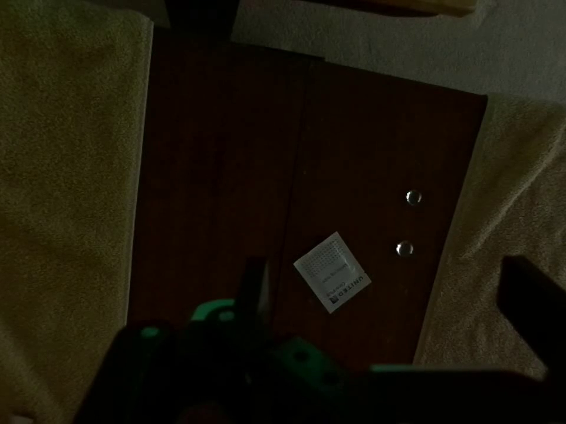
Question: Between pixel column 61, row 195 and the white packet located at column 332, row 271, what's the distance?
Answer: ~11.8in

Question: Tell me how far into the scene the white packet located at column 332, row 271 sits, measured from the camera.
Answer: ~20.1in

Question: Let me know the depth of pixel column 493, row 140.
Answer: ~20.5in

